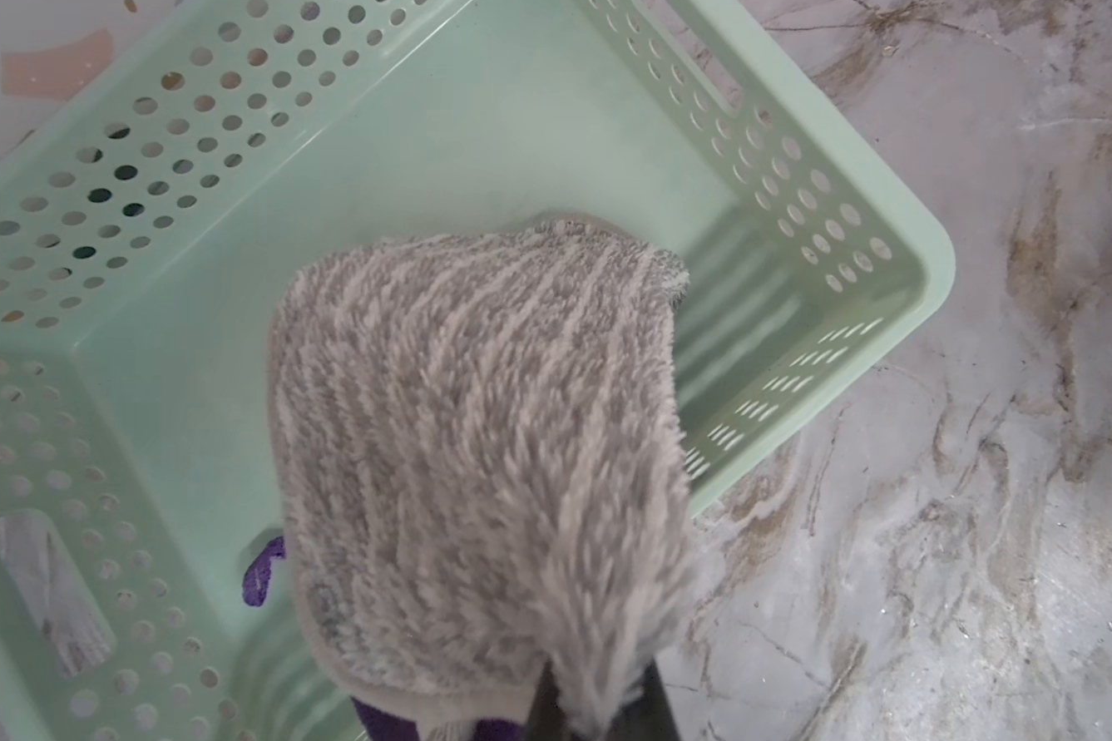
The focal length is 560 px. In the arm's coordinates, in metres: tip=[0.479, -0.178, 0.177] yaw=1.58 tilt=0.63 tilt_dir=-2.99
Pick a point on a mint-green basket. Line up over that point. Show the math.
Mint-green basket: at (930, 267)
Spot straight below the gripper: (642, 507)
Error right in the picture ≈ 0.093 m
Error up in the picture ≈ 0.079 m
Picture right, in the arm's axes = (cos(yaw), sin(yaw)) = (cos(1.58), sin(1.58)) = (-0.009, 1.000)
Picture up, in the arm's axes = (-sin(yaw), cos(yaw)) = (-1.000, -0.009)
Move = error right × picture right + error up × picture up = 0.093 × (-0.009, 1.000) + 0.079 × (-1.000, -0.009) = (-0.080, 0.092) m
Target = tip + move = (0.479, -0.178) + (-0.080, 0.092) = (0.399, -0.086) m
Length of the move = √((-0.080)² + 0.092²) = 0.122 m
Lined up before the move (within 0.02 m)? 0.122 ≥ 0.02, so no
